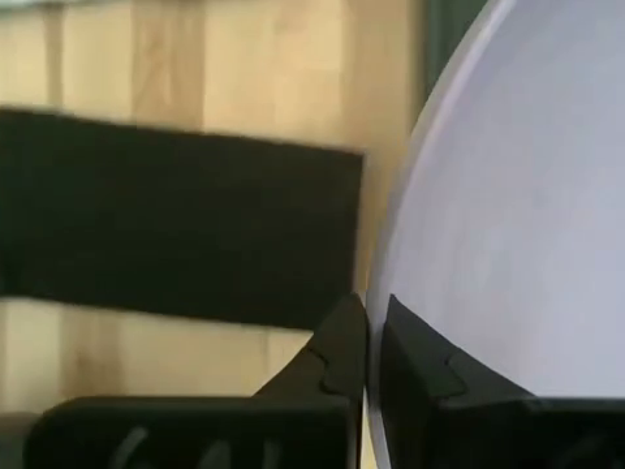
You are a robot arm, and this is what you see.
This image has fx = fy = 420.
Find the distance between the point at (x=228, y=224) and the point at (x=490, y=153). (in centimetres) 18.2
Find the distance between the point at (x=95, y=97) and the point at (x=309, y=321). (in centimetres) 19.5
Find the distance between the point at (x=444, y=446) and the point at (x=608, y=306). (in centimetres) 12.2
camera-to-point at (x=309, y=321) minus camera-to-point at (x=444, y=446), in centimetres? 21.1
